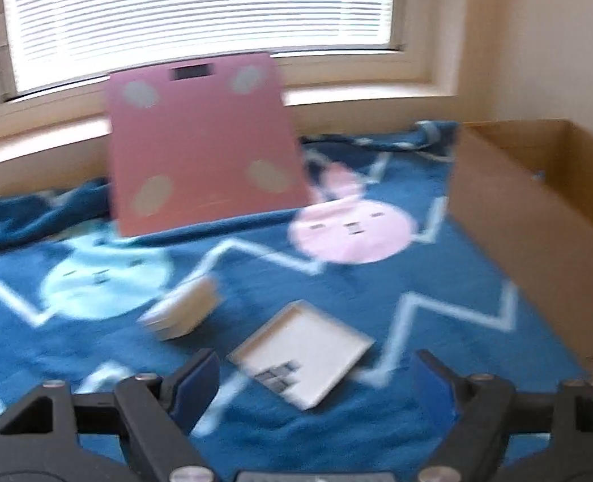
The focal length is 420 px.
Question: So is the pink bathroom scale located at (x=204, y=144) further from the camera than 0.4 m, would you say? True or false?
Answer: True.

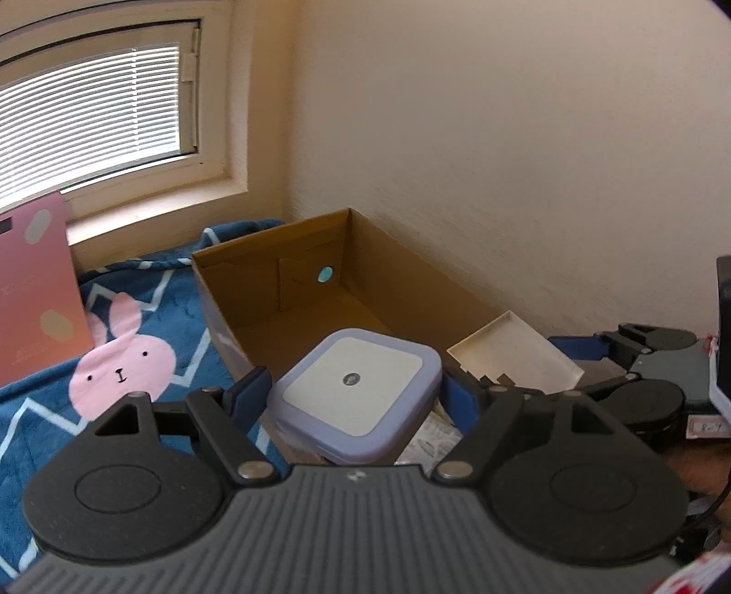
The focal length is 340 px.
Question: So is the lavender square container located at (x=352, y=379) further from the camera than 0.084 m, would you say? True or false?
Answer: True.

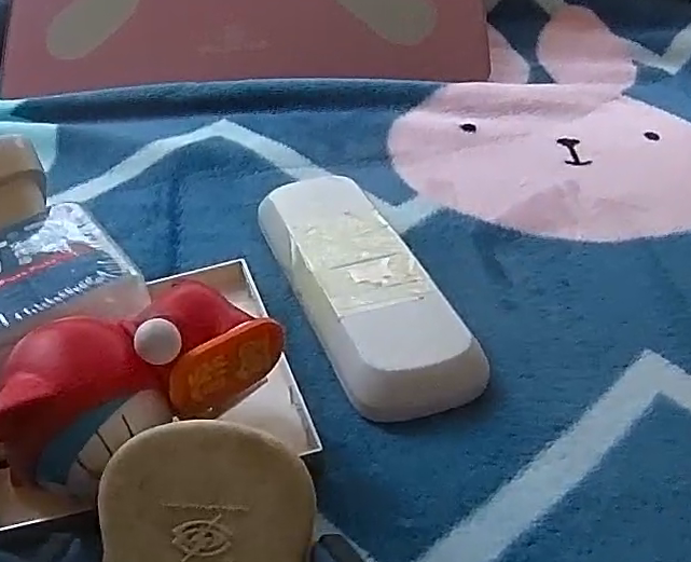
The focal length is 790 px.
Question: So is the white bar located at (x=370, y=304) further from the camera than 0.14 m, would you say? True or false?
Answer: True.

